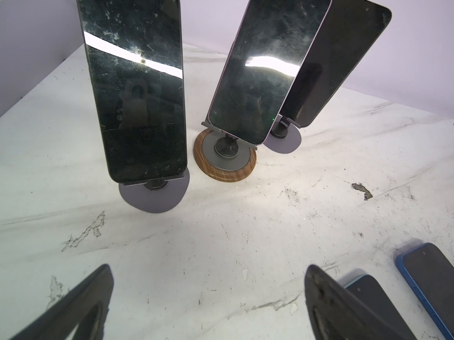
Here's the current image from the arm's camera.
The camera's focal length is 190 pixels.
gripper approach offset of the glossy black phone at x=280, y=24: 6 inches
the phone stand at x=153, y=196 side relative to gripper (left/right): left
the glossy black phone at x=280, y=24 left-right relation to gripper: right
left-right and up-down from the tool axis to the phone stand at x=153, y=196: left: 3 inches, down: 2 inches
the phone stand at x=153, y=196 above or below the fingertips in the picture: above
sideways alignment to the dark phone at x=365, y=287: right: 7 inches
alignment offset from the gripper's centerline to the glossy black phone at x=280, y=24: right: 3 inches, up: 5 inches
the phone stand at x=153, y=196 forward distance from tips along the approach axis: 5 inches
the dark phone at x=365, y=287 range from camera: 8 inches
